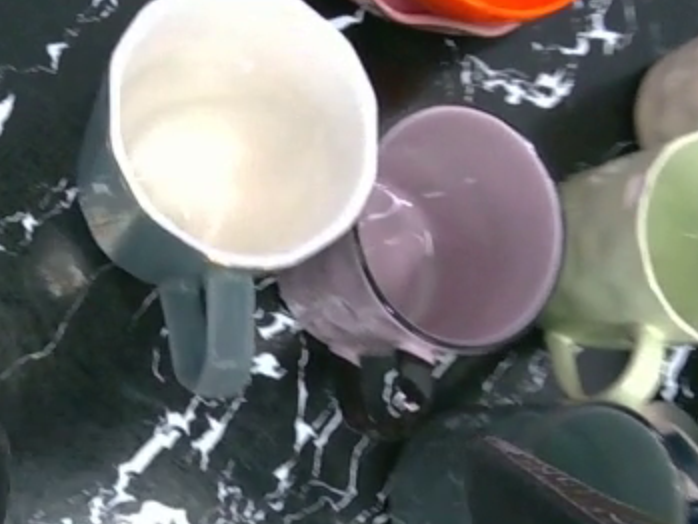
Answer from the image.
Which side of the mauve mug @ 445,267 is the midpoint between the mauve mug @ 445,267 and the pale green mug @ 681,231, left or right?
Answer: right
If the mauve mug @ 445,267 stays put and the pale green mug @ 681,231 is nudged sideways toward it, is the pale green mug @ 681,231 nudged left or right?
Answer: left
